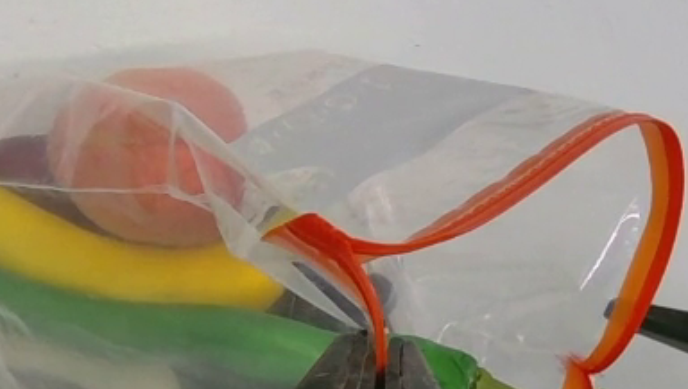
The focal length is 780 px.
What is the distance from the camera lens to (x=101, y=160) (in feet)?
1.051

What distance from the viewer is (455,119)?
47.1cm

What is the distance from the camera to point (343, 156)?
1.392ft

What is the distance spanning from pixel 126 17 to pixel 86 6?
1.8cm

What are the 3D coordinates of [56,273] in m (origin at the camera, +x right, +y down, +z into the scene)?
(-0.100, 0.028, 0.279)

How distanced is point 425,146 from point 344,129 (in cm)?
5.4

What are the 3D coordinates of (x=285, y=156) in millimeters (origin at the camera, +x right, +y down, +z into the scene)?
(-29, -18, 404)

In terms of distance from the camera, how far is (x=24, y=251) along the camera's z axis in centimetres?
28.4

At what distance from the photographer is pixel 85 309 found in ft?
0.897

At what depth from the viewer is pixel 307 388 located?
4.29 inches

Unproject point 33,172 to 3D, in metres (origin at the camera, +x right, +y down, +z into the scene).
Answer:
(-0.121, -0.008, 0.317)

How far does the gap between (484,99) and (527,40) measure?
0.259 feet

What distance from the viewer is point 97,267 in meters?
0.276

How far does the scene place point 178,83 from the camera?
1.261 feet

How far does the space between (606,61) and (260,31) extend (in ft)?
0.966

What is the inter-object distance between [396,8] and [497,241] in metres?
0.154

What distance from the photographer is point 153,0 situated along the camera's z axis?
1.287ft

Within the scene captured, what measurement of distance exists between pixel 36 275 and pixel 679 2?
59.1 centimetres
